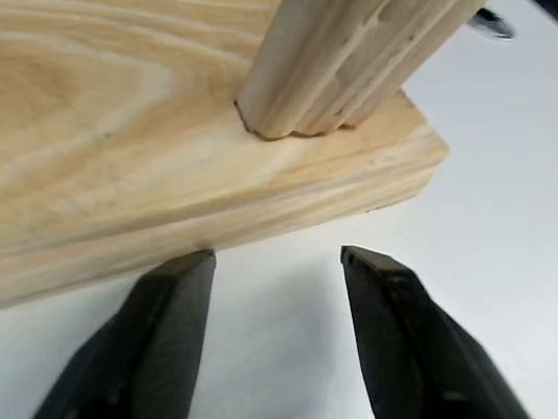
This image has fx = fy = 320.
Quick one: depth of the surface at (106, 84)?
105 mm, roughly.
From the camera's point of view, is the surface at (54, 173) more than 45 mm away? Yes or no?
Yes.
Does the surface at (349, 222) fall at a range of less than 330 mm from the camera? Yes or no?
Yes.
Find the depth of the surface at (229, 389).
Its depth is about 91 mm.
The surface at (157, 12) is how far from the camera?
135 mm or so.
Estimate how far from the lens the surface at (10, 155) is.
The surface at (10, 155) sits about 84 mm away.
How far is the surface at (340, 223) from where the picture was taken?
I'd say 130 mm.
